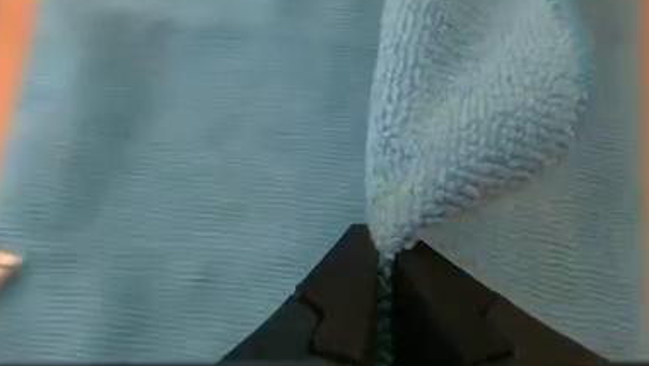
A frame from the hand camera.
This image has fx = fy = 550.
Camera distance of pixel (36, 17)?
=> About 195 mm.
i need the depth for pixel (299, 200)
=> About 183 mm.
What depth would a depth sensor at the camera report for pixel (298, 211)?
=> About 183 mm.
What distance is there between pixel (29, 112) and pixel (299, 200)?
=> About 97 mm.
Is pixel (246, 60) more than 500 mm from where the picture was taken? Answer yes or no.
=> No.
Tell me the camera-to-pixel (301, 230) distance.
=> About 181 mm.
